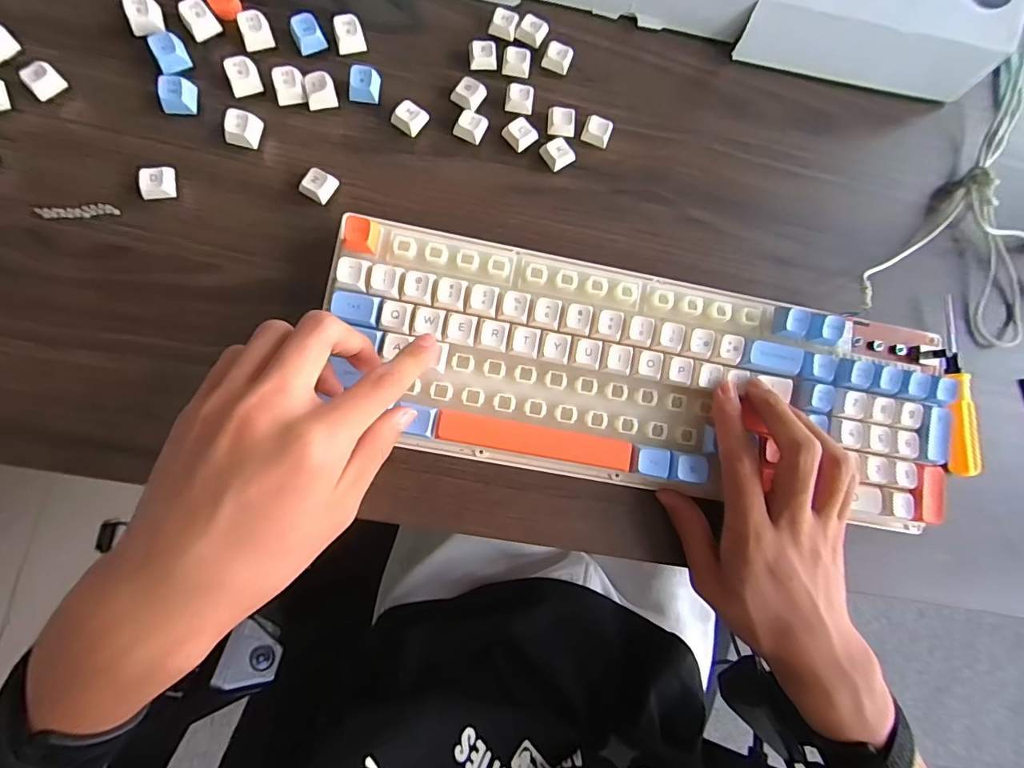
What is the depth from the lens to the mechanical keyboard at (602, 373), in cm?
28.7
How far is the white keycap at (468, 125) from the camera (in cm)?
31.0
